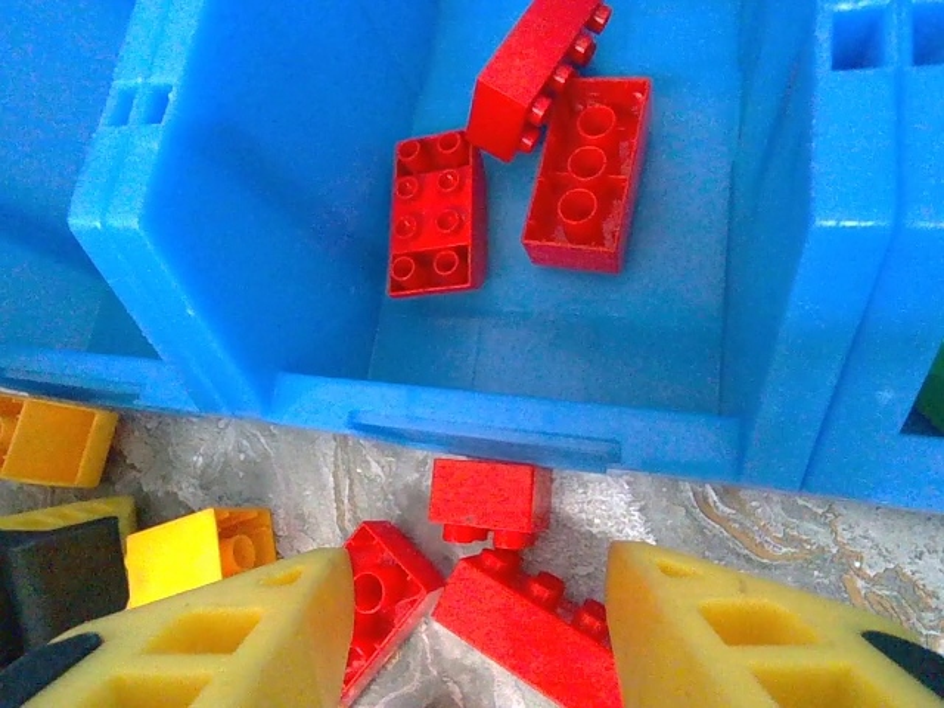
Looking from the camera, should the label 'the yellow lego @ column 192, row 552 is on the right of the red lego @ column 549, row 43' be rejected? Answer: yes
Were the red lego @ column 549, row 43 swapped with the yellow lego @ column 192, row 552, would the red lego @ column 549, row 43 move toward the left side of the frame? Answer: yes
